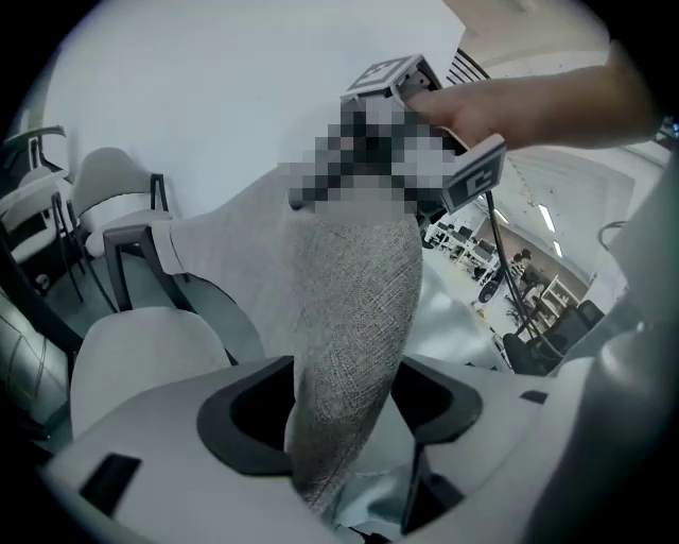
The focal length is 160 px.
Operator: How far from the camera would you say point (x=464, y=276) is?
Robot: 392 cm
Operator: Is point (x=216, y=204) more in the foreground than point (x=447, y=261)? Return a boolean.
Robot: True
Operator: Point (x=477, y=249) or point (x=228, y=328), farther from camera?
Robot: Point (x=477, y=249)
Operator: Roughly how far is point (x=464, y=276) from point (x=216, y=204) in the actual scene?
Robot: 525 cm
